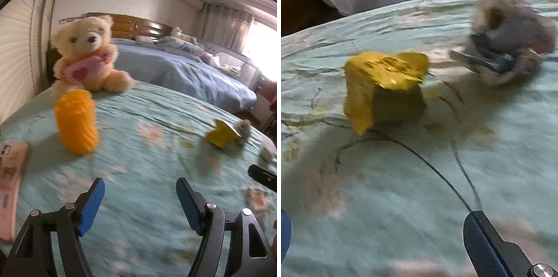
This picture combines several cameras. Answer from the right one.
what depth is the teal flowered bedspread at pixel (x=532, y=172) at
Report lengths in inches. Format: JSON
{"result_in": 5.6}

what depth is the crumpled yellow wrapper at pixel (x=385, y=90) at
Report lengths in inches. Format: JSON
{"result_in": 6.6}

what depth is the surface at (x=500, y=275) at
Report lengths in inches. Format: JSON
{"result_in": 3.1}

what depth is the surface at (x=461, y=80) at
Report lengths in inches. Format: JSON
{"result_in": 8.2}

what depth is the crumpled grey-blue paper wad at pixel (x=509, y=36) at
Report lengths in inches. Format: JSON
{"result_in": 6.9}

